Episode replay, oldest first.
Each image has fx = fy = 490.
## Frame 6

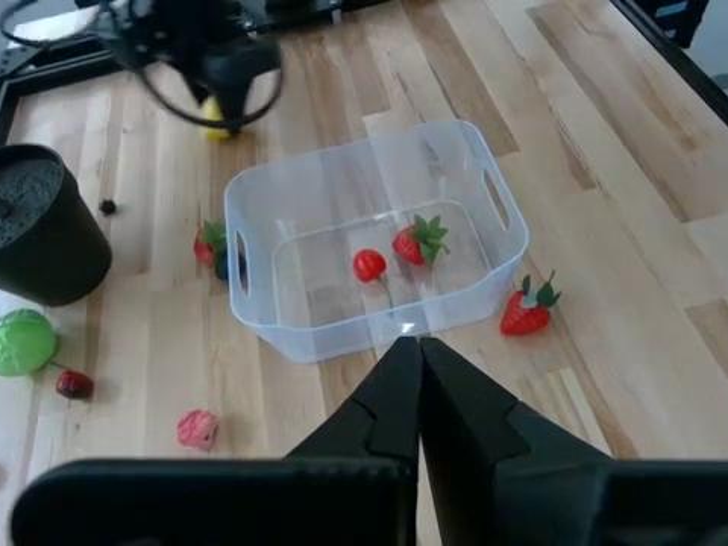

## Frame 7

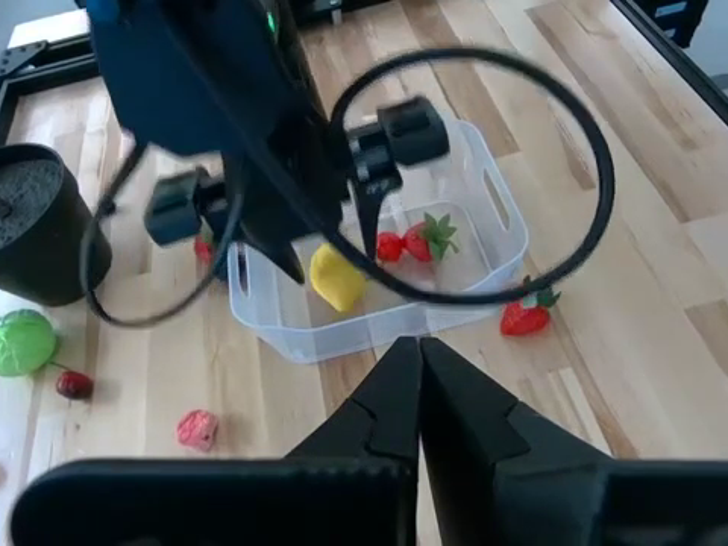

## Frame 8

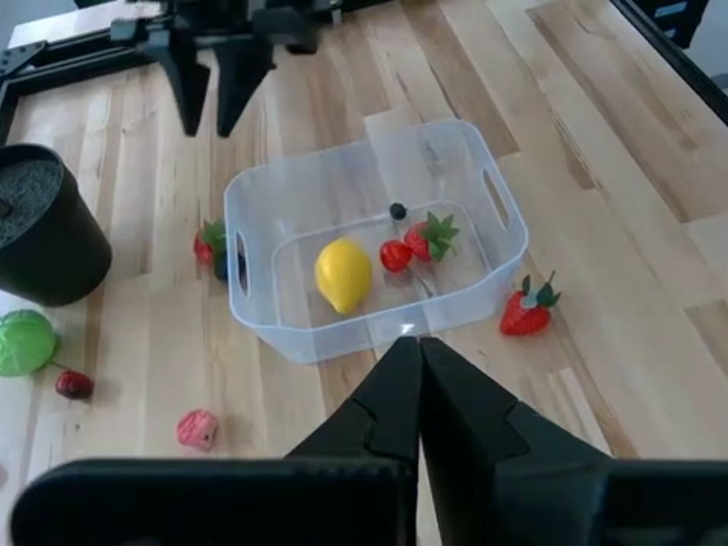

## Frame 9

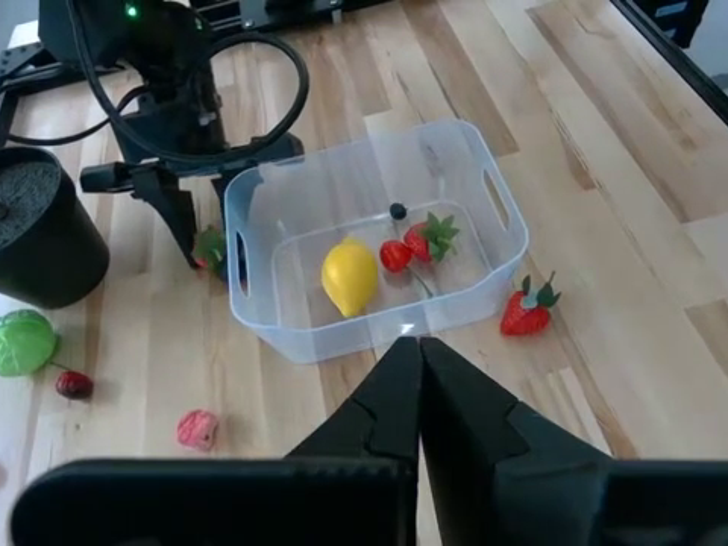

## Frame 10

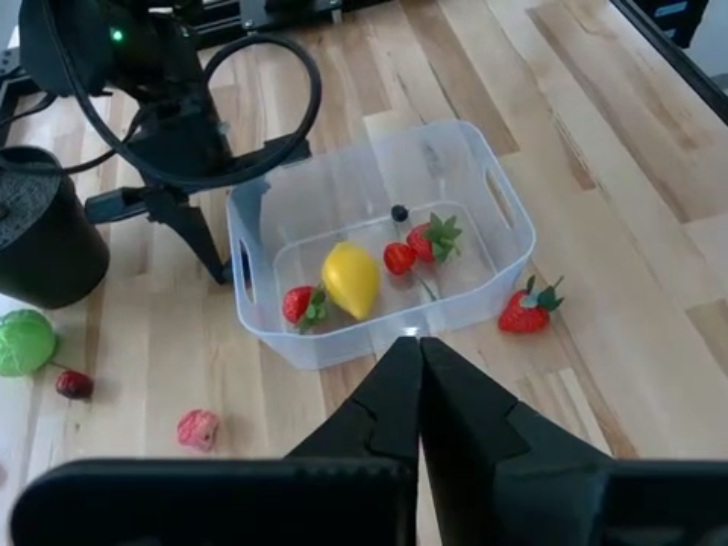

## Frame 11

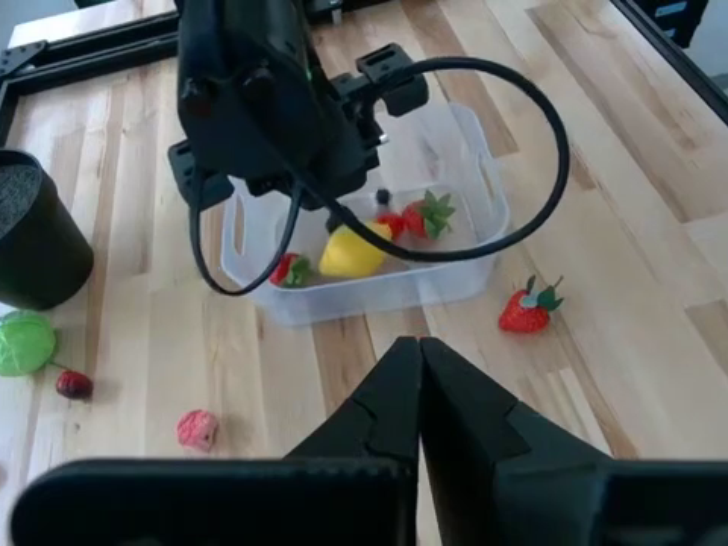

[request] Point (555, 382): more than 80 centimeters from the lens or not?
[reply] no
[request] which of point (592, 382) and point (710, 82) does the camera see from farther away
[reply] point (710, 82)
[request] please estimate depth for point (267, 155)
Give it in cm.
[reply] 22.9 centimeters
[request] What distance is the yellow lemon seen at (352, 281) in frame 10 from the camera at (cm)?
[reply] 35.9 centimeters
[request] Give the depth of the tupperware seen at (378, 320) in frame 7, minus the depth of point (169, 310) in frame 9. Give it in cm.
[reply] -7.2 centimeters
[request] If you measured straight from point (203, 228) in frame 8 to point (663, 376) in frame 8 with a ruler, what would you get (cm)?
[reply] 37.4 centimeters
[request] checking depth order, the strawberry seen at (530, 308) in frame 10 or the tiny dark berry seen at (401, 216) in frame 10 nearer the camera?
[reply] the strawberry
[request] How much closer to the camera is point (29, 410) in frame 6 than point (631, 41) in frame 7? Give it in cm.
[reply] 12.3 centimeters
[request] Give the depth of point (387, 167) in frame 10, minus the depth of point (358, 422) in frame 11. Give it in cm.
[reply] 38.6 centimeters
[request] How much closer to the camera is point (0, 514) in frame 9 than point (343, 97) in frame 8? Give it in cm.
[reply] 18.3 centimeters
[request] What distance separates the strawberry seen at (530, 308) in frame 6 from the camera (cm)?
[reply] 34.4 centimeters
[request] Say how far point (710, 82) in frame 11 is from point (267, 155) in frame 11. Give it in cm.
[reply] 44.9 centimeters
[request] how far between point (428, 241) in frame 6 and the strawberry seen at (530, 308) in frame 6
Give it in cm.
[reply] 9.7 centimeters
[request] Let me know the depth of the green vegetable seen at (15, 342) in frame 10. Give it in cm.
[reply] 37.6 centimeters
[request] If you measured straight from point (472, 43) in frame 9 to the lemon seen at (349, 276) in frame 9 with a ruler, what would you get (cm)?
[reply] 33.6 centimeters
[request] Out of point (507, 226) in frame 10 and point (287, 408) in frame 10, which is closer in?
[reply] point (287, 408) in frame 10
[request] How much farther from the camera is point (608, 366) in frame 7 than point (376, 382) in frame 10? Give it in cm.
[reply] 24.7 centimeters
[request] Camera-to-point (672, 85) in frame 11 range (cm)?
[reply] 45.6 centimeters
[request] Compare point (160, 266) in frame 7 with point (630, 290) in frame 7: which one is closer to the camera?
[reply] point (630, 290) in frame 7
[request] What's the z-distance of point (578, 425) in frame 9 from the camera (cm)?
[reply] 30.7 centimeters
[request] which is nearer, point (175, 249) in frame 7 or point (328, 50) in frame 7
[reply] point (175, 249) in frame 7
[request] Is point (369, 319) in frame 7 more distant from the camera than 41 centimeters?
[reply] no
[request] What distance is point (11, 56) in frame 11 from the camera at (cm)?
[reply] 63.1 centimeters
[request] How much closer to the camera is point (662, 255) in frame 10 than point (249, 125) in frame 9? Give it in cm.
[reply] 15.6 centimeters
